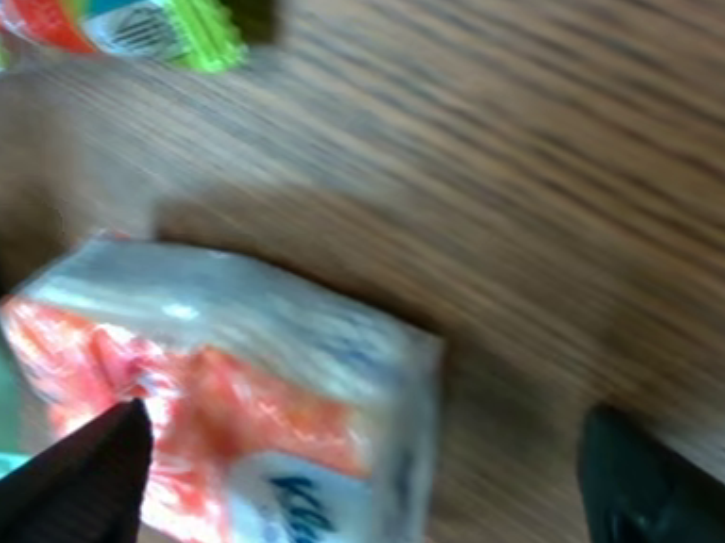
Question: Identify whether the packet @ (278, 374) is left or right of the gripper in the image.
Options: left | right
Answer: left

